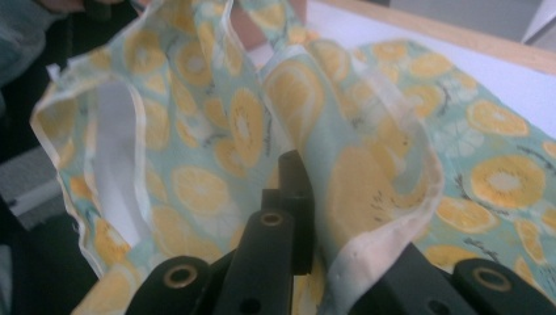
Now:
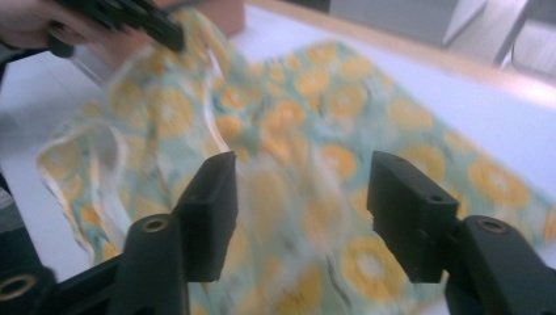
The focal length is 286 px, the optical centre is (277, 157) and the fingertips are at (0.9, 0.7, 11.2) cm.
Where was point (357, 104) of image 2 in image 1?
[431, 104]
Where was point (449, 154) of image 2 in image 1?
[548, 168]
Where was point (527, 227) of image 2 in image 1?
out of view
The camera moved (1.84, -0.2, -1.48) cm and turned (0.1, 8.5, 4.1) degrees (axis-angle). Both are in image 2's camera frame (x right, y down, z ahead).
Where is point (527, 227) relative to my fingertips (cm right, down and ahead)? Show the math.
In image 1: out of view, so can't triangulate
Depth by eye ≈ 24.1 cm
Right of the camera ≈ 21.3 cm
Down from the camera ≈ 6.0 cm
From the fingertips = (right, down, depth) - fingertips = (21.3, 6.0, 24.1) - (0.9, 0.7, 11.2) = (20.4, 5.3, 12.9) cm
Would closing now pinch that exact spot? no
